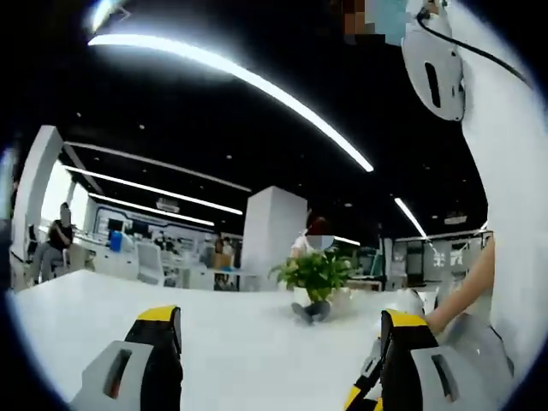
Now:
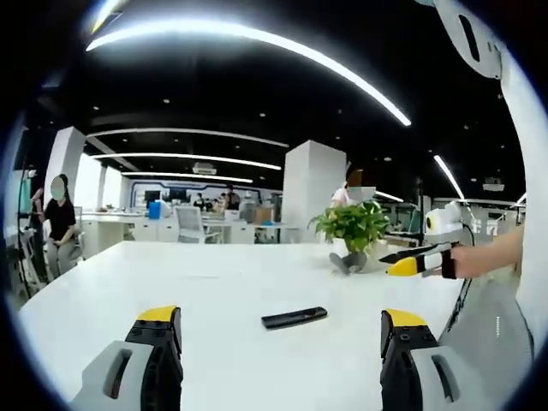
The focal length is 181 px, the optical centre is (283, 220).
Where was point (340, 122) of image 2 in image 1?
[304, 170]
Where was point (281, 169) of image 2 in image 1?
[242, 213]
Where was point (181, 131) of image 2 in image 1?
[151, 162]
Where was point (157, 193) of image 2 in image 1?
[120, 223]
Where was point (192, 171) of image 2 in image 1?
[155, 206]
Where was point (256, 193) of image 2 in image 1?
[216, 236]
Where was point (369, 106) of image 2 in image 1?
[334, 154]
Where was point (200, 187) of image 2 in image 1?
[162, 224]
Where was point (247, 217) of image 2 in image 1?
[206, 261]
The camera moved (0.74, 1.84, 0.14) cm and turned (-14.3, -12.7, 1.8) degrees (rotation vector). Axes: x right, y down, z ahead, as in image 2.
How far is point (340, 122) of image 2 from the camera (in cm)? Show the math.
Match in image 1: (304, 170)
Lens distortion: too large to triangulate
Depth ≈ 252.1 cm
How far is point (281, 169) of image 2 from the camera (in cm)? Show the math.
Match in image 1: (242, 213)
Lens distortion: small
With the camera's turn undone = (242, 213) rotated by (14.3, 12.7, -1.8) degrees = (281, 168)
Parallax in y = 168 - 169 = -1 px, too small to triangulate
Depth ≈ 483.2 cm
